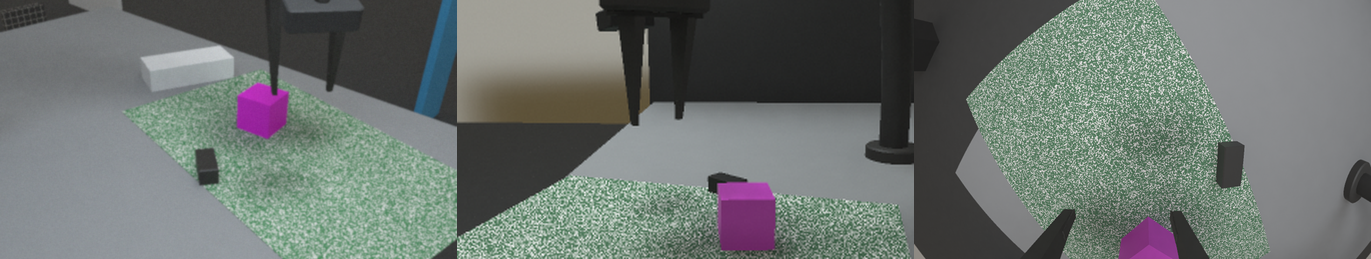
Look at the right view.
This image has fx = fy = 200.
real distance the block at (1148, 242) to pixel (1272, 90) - 235mm
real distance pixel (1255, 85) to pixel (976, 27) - 1594mm
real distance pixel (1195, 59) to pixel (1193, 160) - 116mm
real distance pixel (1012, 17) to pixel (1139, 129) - 1255mm
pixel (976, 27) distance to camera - 923mm
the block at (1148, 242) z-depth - 195mm
